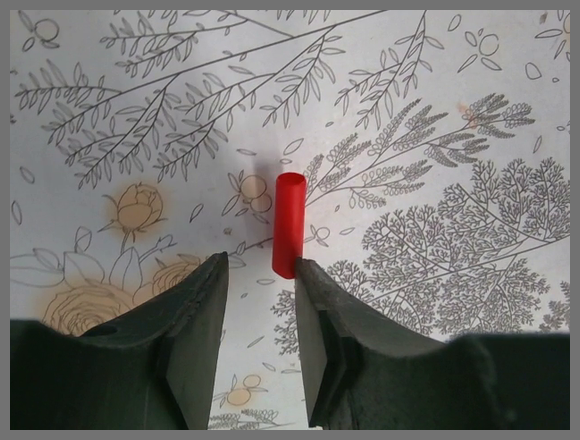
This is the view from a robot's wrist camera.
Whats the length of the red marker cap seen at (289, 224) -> 43 mm
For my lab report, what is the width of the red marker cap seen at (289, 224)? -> 12 mm
